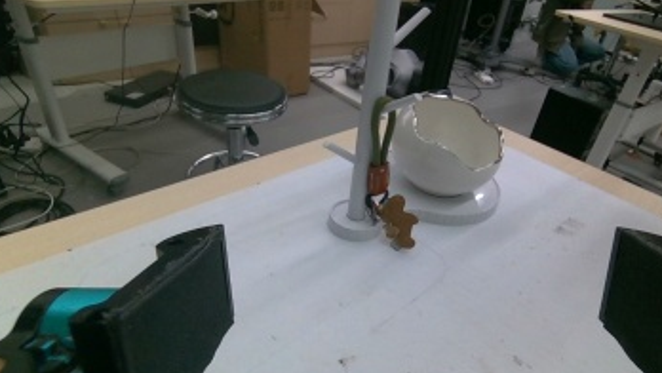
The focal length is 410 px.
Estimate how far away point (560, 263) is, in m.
0.455
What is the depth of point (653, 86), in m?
2.203
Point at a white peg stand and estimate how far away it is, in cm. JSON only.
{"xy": [371, 96], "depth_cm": 36.6}
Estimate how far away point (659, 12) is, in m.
2.028
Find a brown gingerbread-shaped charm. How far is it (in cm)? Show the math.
Pixel: (400, 223)
Opposite edges: (387, 198), (411, 246)
Size in pixels = √((411 − 387)² + (246 − 198)²) = 54 px
Real size ≈ 5.6 cm
Depth = focal length × real size ÷ size in pixels = 410 × 5.6 ÷ 54 = 42.5 cm
